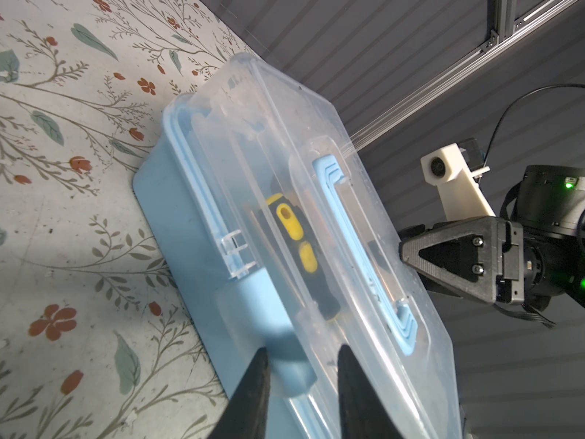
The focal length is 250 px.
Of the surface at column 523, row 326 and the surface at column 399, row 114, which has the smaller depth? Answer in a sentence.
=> Between the surface at column 523, row 326 and the surface at column 399, row 114, the one more in the foreground is the surface at column 523, row 326.
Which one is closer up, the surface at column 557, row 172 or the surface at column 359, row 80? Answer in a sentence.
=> Comparing how far the surface at column 557, row 172 and the surface at column 359, row 80 are from the camera, the nearer is the surface at column 557, row 172.
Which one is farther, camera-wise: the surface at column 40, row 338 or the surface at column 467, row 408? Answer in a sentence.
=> Depth comparison of the surface at column 40, row 338 and the surface at column 467, row 408: the farther is the surface at column 467, row 408.
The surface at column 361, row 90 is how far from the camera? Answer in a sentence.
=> The z-distance from the camera to the surface at column 361, row 90 is 68.1 centimeters.
